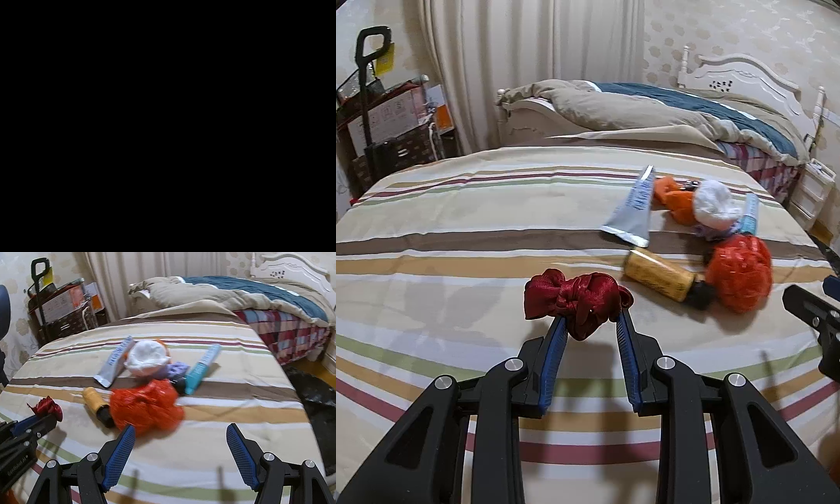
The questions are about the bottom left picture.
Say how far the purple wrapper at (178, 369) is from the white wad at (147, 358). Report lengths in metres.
0.048 m.

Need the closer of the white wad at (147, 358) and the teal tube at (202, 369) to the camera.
The white wad.

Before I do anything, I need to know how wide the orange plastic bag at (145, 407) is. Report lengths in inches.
2.8 in.

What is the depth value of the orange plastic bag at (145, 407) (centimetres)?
14.7 cm.

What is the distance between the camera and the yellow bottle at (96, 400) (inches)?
6.7 in.

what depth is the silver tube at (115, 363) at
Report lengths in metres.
0.229 m.

